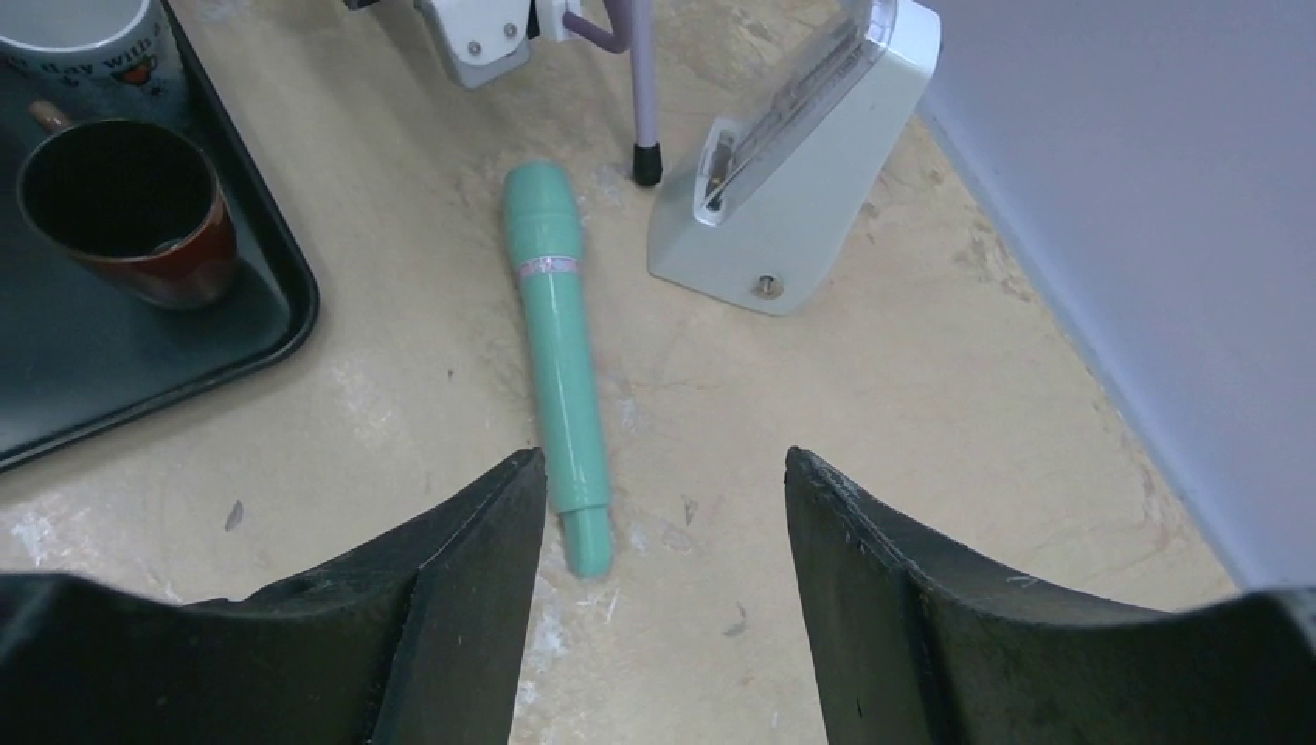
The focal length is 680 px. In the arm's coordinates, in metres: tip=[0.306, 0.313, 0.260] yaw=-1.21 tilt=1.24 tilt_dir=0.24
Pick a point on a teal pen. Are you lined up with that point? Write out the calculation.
Teal pen: pixel (540, 216)
Where the gripper would land if lowered vertically: (525, 600)
Gap right in the image ≈ -0.015 m (as if seen from straight overhead; perspective puts the point's pixel right of the landing spot)
Gap up in the image ≈ 0.200 m
Image right, in the arm's axes = (cos(yaw), sin(yaw)) = (cos(-1.21), sin(-1.21)) = (0.353, -0.936)
Image up, in the arm's axes = (-sin(yaw), cos(yaw)) = (0.936, 0.353)
Move = gap right · image right + gap up · image up = -0.015 · (0.353, -0.936) + 0.200 · (0.936, 0.353) = (0.182, 0.085) m
Target = tip + move = (0.306, 0.313) + (0.182, 0.085) = (0.488, 0.398) m
Distance to move = √(0.182² + 0.085²) = 0.201 m
Lined up (within 0.02 m)? 0.201 ≥ 0.02, so no
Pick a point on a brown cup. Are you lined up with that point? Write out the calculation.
Brown cup: pixel (121, 194)
Where the gripper would land if lowered vertically: (525, 600)
Gap right in the image ≈ -0.205 m
Gap up in the image ≈ 0.165 m
Image right, in the arm's axes = (cos(yaw), sin(yaw)) = (cos(-1.21), sin(-1.21)) = (0.353, -0.936)
Image up, in the arm's axes = (-sin(yaw), cos(yaw)) = (0.936, 0.353)
Move = gap right · image right + gap up · image up = -0.205 · (0.353, -0.936) + 0.165 · (0.936, 0.353) = (0.082, 0.250) m
Target = tip + move = (0.306, 0.313) + (0.082, 0.250) = (0.388, 0.563) m
Distance to move = √(0.082² + 0.250²) = 0.263 m
Lined up (within 0.02 m)? 0.263 ≥ 0.02, so no
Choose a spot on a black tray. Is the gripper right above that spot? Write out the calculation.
Black tray: pixel (107, 357)
Where the gripper would land if lowered vertically: (525, 600)
Gap right in the image ≈ -0.215 m
Gap up in the image ≈ 0.108 m
Image right, in the arm's axes = (cos(yaw), sin(yaw)) = (cos(-1.21), sin(-1.21)) = (0.353, -0.936)
Image up, in the arm's axes = (-sin(yaw), cos(yaw)) = (0.936, 0.353)
Move = gap right · image right + gap up · image up = -0.215 · (0.353, -0.936) + 0.108 · (0.936, 0.353) = (0.025, 0.239) m
Target = tip + move = (0.306, 0.313) + (0.025, 0.239) = (0.331, 0.552) m
Distance to move = √(0.025² + 0.239²) = 0.240 m
Lined up (within 0.02 m)? 0.240 ≥ 0.02, so no
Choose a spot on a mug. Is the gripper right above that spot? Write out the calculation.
Mug: pixel (93, 47)
Where the gripper would land if lowered vertically: (525, 600)
Gap right in the image ≈ -0.213 m
Gap up in the image ≈ 0.211 m
Image right, in the arm's axes = (cos(yaw), sin(yaw)) = (cos(-1.21), sin(-1.21)) = (0.353, -0.936)
Image up, in the arm's axes = (-sin(yaw), cos(yaw)) = (0.936, 0.353)
Move = gap right · image right + gap up · image up = -0.213 · (0.353, -0.936) + 0.211 · (0.936, 0.353) = (0.122, 0.274) m
Target = tip + move = (0.306, 0.313) + (0.122, 0.274) = (0.428, 0.587) m
Distance to move = √(0.122² + 0.274²) = 0.300 m
Lined up (within 0.02 m)? 0.300 ≥ 0.02, so no
